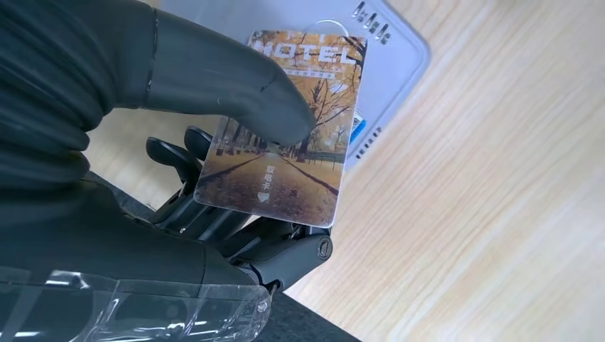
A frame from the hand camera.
Depth of pixel (490,248) from the viewer?
22.6 cm
Determine whether pixel (469,121) is located at a distance greater than 10 cm from the camera.
yes
Which object has the greater depth, pixel (556,288) or pixel (568,22)?
pixel (556,288)
From the camera's point of view, which is nearer: pixel (499,318) or pixel (451,17)?
pixel (451,17)
